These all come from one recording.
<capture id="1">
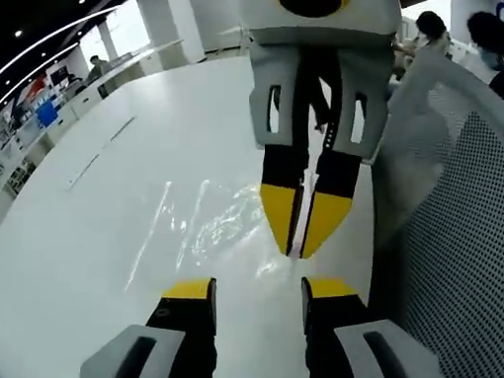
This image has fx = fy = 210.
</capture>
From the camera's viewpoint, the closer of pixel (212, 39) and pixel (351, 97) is pixel (351, 97).
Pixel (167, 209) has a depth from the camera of 259 millimeters.
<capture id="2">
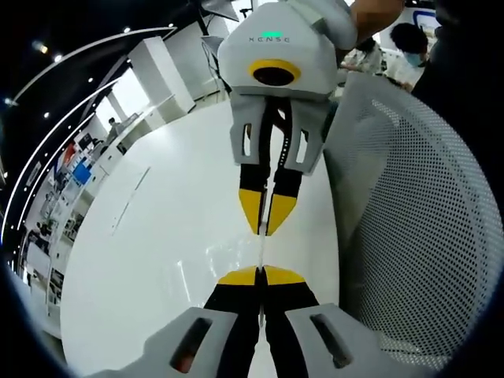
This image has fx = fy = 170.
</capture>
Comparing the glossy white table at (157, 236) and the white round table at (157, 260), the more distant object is the glossy white table.
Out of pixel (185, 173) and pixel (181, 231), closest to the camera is pixel (181, 231).
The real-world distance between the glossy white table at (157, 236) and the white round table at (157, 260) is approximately 57 millimeters.
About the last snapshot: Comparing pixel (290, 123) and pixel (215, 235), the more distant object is pixel (215, 235).
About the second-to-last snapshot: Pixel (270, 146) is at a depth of 119 millimeters.
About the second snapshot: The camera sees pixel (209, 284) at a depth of 208 millimeters.
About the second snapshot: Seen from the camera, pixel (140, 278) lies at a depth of 241 millimeters.
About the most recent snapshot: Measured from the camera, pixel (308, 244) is 208 millimeters away.
